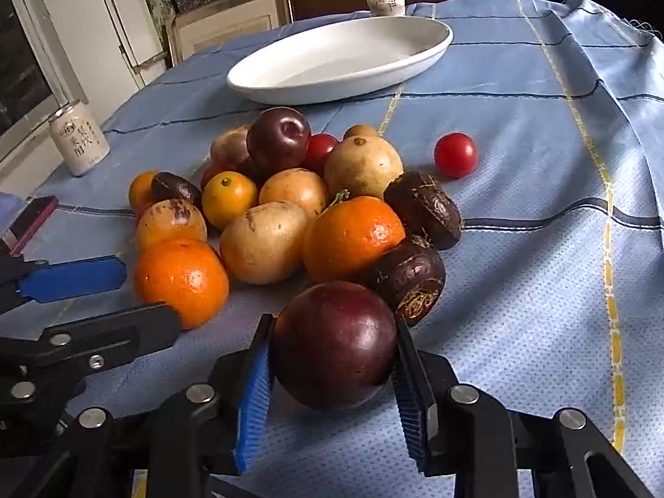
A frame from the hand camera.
Nearer to camera: the dark red plum, or the red phone? Answer: dark red plum
need width of the dark red plum
Answer in mm. Digits only. Answer: 37
Give the depth of the single tomato relative to the camera. Answer in mm. Digits only. Answer: 205
